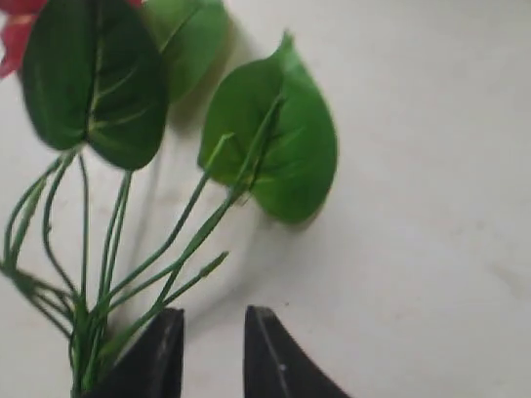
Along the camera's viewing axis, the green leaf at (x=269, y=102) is 260 mm out.
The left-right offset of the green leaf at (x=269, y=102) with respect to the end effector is 31 mm right.
